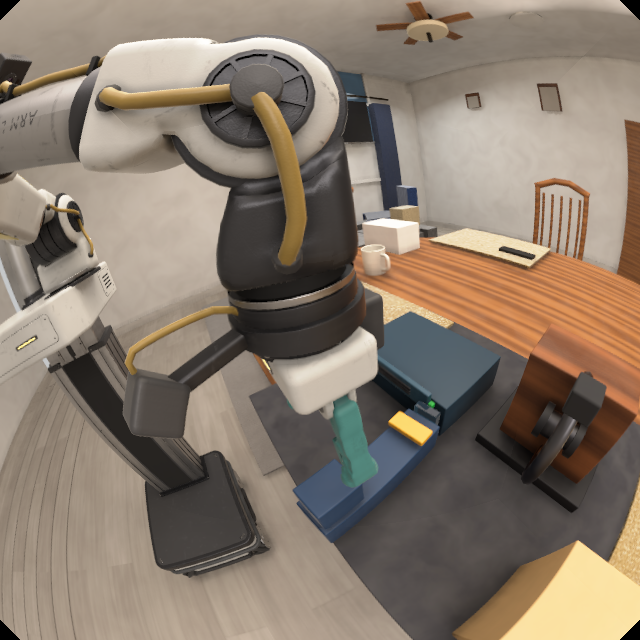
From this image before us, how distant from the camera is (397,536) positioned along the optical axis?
20.8cm

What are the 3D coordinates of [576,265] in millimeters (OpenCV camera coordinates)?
(1015, -216, 678)

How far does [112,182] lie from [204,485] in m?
3.330

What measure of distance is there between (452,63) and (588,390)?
4914 millimetres

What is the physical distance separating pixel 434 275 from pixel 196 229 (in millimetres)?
3063

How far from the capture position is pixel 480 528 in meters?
0.185

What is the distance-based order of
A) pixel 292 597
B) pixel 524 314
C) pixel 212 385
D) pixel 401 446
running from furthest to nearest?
pixel 212 385 → pixel 292 597 → pixel 524 314 → pixel 401 446

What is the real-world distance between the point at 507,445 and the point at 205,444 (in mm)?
1444

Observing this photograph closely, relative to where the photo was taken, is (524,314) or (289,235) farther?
(524,314)

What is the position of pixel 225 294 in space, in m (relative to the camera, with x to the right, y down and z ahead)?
(-1.207, -0.326, 3.220)

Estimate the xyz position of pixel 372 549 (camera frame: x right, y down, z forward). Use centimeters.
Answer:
(5.5, 24.1, 20.0)

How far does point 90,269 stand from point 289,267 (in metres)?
0.455

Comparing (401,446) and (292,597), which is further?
(292,597)

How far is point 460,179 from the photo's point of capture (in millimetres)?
3708

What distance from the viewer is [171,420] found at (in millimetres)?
87

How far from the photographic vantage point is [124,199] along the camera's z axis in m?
2.325

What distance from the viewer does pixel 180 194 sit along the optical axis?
8.761 ft

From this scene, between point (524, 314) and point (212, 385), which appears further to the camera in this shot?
point (212, 385)

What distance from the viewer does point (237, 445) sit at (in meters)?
1.246

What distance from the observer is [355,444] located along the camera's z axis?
0.446 feet

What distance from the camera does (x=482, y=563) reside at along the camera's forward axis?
149 millimetres

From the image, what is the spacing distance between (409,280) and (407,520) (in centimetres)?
66.9

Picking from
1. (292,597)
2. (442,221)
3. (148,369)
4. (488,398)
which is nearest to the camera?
(488,398)
